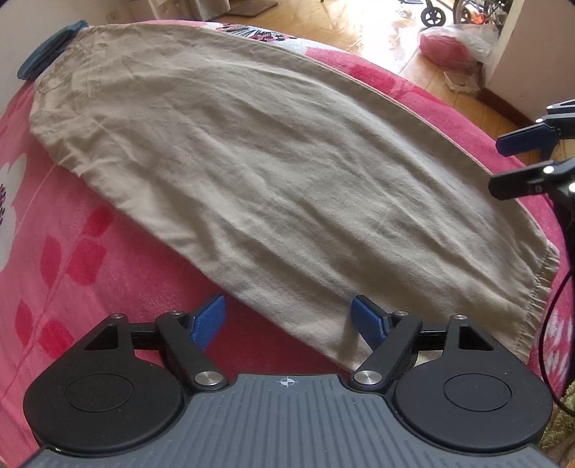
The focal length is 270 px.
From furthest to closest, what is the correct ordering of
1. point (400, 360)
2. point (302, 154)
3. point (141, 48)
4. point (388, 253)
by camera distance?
point (141, 48), point (302, 154), point (388, 253), point (400, 360)

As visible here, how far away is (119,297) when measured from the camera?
158 mm

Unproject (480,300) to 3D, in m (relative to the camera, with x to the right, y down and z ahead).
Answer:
(0.121, 0.040, 0.135)

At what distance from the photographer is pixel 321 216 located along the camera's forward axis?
0.15 metres

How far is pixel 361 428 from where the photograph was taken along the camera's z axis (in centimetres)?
4.4

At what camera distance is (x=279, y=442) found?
0.133ft

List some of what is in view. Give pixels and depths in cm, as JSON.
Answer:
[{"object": "pink flowered blanket", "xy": [72, 273], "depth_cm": 16.8}]

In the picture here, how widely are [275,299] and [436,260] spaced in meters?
0.10

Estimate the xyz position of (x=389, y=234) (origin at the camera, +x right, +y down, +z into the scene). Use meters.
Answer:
(0.058, -0.002, 0.147)

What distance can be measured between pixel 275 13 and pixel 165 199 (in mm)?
1628

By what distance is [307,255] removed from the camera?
0.489 feet

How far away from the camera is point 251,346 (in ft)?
0.47

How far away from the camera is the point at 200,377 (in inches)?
2.43

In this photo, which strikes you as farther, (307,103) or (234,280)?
(307,103)

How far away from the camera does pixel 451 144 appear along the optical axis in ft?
0.55

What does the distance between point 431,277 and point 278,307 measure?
8.8 centimetres

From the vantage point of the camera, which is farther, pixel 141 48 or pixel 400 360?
pixel 141 48

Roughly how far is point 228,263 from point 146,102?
7.24 inches
